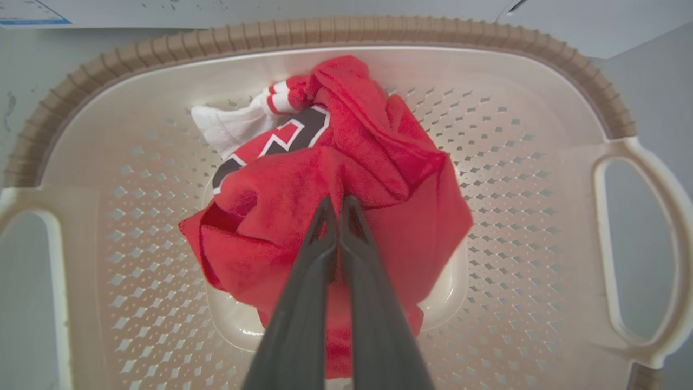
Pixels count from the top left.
The camera's distance to the clothes @ (379,162) comes out to 0.116 metres.
Comparing pixel (631,16) and pixel (125,129), the more distant object is pixel (631,16).
Of pixel (89,86) and pixel (119,349), nearest the camera position is pixel (89,86).
